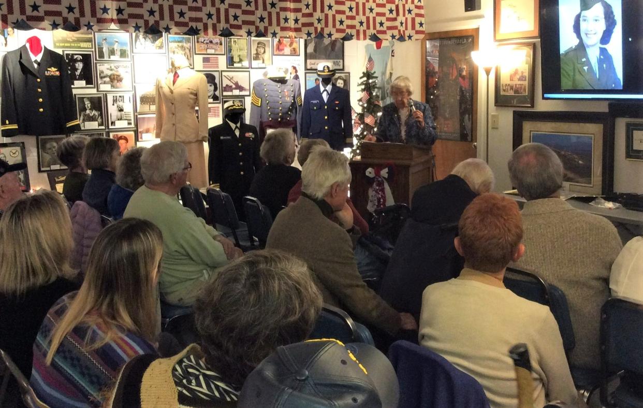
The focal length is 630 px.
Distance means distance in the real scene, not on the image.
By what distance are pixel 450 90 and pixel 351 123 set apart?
45.4 inches

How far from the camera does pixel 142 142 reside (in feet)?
21.2

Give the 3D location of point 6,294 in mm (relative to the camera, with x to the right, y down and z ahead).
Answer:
(-1040, 297, 2068)

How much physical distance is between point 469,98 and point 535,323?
5270 mm

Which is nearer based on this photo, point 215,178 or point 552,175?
point 552,175

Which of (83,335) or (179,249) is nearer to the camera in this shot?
(83,335)

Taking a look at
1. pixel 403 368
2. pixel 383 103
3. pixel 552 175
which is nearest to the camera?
pixel 403 368

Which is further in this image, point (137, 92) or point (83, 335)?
point (137, 92)

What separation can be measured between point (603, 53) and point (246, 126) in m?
3.15

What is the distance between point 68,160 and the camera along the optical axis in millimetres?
4391

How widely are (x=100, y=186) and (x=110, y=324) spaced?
2403 mm

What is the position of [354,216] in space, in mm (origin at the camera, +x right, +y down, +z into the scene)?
(191, 71, 3580)

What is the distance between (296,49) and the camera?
750cm

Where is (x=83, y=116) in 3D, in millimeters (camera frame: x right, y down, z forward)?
(-2321, -854, 6113)

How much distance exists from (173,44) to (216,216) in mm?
2593

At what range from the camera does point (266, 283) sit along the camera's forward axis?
125 centimetres

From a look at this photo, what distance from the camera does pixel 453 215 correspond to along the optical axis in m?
2.78

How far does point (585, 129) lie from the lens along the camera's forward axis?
17.2ft

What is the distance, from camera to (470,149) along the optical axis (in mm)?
6809

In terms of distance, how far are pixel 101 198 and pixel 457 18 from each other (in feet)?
14.2

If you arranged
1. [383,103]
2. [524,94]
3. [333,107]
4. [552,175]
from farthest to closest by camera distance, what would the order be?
[383,103]
[333,107]
[524,94]
[552,175]

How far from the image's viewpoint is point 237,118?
601 centimetres

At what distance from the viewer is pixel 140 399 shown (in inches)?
44.5
